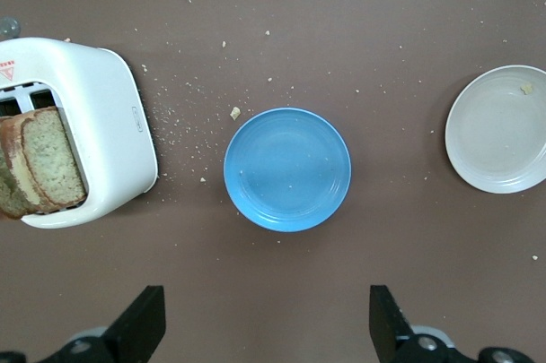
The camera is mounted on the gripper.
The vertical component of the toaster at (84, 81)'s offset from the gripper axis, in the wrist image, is 135 mm up.
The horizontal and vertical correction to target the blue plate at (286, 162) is 2 mm right and 26 mm up.
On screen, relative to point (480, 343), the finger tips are higher.
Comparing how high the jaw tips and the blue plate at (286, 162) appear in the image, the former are lower.
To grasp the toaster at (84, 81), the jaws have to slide left.
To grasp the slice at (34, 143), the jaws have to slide left.
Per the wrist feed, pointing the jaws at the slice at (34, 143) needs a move up.
